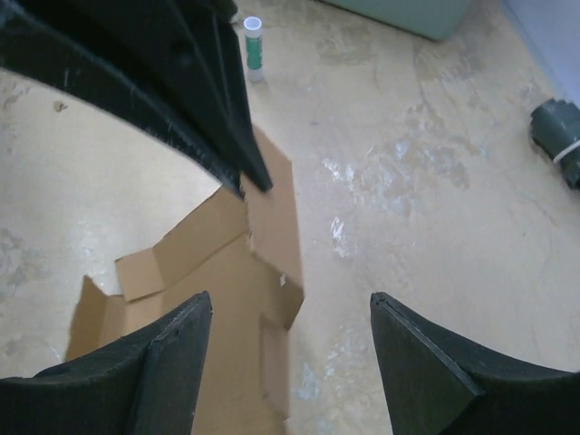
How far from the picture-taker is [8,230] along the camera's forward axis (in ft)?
1.352

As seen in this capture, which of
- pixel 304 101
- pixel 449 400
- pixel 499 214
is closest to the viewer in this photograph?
pixel 449 400

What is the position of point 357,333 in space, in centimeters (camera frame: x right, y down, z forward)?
(6.6, 11.3, 38.3)

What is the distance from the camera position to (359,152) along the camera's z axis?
468 millimetres

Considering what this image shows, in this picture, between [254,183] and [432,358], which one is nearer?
[432,358]

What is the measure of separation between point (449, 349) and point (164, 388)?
68 mm

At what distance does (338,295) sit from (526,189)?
0.262 meters

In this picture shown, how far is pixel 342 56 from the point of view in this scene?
0.528 metres

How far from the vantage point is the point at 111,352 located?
89 mm

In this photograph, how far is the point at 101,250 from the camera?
40.7cm

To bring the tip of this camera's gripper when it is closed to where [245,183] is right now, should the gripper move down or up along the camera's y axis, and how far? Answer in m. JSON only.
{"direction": "up", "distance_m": 0.043}

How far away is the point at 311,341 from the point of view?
379 millimetres

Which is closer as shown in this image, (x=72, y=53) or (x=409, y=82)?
(x=72, y=53)

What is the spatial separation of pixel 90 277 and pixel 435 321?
348 mm

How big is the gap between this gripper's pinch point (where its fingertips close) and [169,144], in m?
0.076

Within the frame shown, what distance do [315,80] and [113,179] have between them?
0.903 ft

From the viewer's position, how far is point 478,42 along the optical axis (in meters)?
0.551

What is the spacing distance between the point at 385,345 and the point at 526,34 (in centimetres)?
61.8

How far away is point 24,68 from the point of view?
11.6 cm

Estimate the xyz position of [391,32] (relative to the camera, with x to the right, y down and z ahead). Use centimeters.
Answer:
(14.3, -26.0, 55.1)

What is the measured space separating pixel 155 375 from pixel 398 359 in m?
0.065

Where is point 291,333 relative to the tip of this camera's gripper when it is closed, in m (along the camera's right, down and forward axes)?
(0.001, 0.085, 0.233)

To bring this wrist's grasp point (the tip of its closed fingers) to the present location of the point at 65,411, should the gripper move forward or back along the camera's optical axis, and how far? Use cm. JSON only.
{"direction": "back", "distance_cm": 9.3}

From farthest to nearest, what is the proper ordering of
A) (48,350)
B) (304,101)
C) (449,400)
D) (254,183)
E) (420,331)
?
(304,101) > (48,350) > (254,183) > (420,331) > (449,400)

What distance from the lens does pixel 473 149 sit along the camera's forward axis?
1.562 feet

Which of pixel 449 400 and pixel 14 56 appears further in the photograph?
pixel 14 56

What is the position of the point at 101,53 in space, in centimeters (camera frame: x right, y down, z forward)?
(-6.0, -5.2, 12.6)
